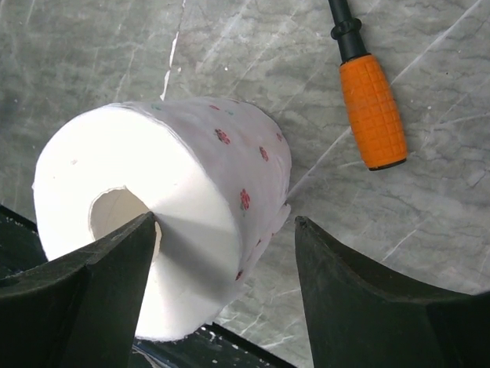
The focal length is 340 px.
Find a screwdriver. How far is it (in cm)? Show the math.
Position in the image: (375, 125)
Edges: (341, 84), (382, 72)
Apparent size = √((382 - 341)² + (84 - 72)²) = 43 px
Real size ≈ 2.3 cm
Distance = focal length · real size / apparent size = 340 · 2.3 / 43 = 18.2 cm
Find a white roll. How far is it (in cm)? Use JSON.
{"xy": [184, 159], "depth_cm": 13.1}
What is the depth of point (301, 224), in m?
0.131
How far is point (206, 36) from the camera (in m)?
0.234
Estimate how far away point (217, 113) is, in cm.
17.4
